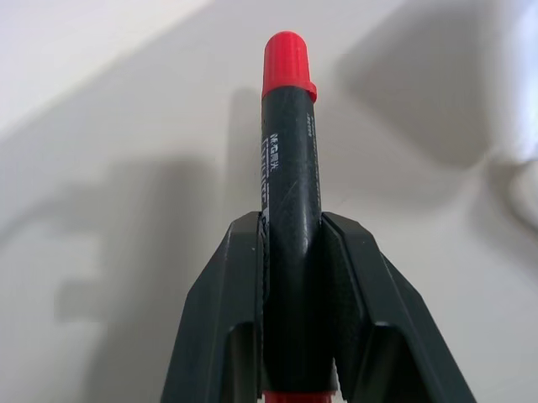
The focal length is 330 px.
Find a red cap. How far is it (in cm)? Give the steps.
Pixel: (287, 56)
Edges: (264, 64), (307, 66)
Size in pixels = √((307 - 264)² + (66 - 64)²) = 43 px
Actual size ≈ 1.6 cm
Depth = focal length × actual size / size in pixels = 330 × 1.6 / 43 = 12.3 cm
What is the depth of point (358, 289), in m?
0.062
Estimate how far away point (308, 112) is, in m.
0.107
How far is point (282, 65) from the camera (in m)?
0.116
